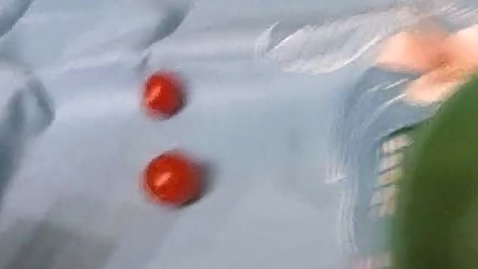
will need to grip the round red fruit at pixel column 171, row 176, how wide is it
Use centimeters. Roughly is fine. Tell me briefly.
3 centimetres

